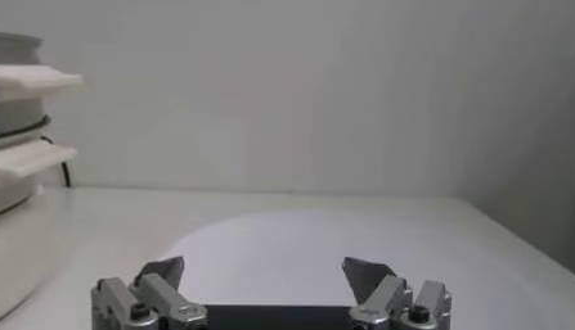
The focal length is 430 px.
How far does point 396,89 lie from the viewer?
2.207 feet

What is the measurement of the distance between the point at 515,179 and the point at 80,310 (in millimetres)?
678

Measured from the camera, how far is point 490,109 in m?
0.696

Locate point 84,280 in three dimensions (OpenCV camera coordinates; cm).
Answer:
(-18.9, 10.8, 37.8)

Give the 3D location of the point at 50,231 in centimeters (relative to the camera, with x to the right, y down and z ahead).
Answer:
(-22.2, 6.3, 37.8)

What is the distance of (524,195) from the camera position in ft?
2.434

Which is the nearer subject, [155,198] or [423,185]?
[155,198]

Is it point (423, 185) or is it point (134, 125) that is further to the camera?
point (423, 185)

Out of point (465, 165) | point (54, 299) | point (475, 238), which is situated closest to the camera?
point (54, 299)

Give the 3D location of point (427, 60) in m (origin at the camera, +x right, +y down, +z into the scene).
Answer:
(0.209, -0.156, 0.666)

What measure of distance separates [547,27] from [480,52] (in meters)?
0.101

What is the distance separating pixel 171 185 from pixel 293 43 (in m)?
0.293

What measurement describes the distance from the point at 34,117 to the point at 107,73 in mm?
317

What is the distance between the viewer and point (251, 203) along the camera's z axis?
0.637 m

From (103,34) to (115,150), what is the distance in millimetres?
178

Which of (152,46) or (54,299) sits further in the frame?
(152,46)

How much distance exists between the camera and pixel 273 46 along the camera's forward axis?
63.7 centimetres

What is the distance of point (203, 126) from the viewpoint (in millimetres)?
658

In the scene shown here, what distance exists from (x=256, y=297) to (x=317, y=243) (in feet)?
0.419

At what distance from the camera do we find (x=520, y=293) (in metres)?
0.360

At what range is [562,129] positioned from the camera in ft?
2.353

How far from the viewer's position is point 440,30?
0.655 metres

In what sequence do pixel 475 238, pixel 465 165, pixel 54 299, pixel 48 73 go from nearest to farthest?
1. pixel 48 73
2. pixel 54 299
3. pixel 475 238
4. pixel 465 165
